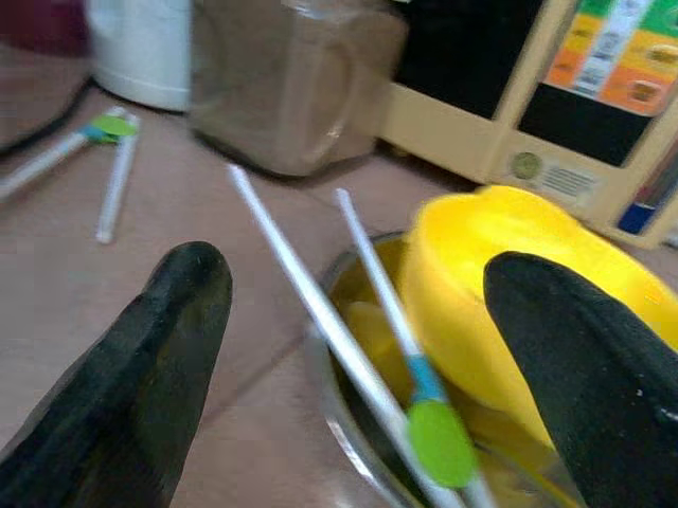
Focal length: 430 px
What is the depth value of the thin white sticks seen at x=319, y=316?
157 mm
In three-dimensional space, how far apart are the thin white sticks seen at x=319, y=316 and the spot at pixel x=525, y=490?
84 mm
Say the depth of the spot at pixel x=604, y=238.
292 mm
